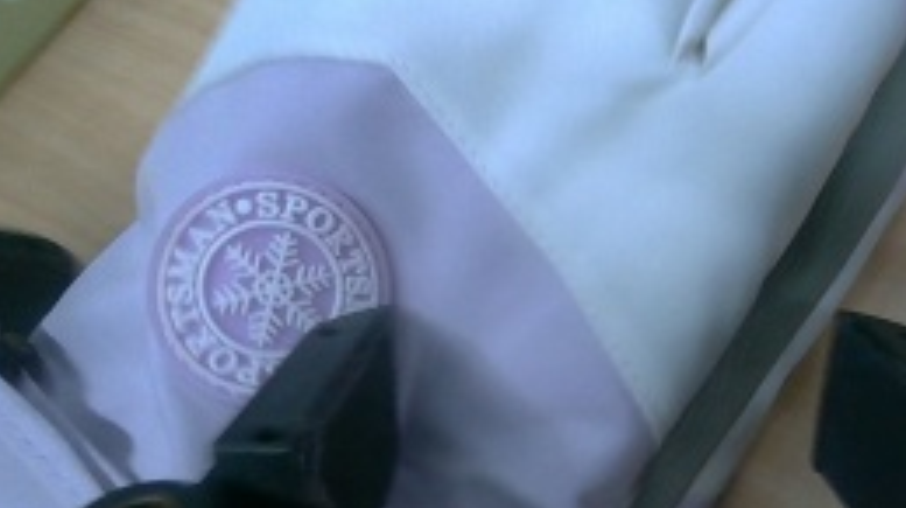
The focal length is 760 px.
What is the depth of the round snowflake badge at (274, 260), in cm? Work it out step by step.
Real size ≈ 2.8 cm
Edges: (165, 336), (353, 207)
Apparent size = √((353 - 165)² + (336 - 207)²) = 228 px
Depth = focal length × real size / apparent size = 760 × 2.8 / 228 = 9.3 cm
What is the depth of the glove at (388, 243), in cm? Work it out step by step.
Real size ≈ 7.8 cm
Edges: (175, 112), (672, 419)
Apparent size = √((672 - 175)² + (419 - 112)²) = 584 px
Depth = focal length × real size / apparent size = 760 × 7.8 / 584 = 10.2 cm
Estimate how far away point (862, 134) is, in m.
0.155
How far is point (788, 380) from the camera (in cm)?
14.0
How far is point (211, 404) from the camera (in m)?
0.090
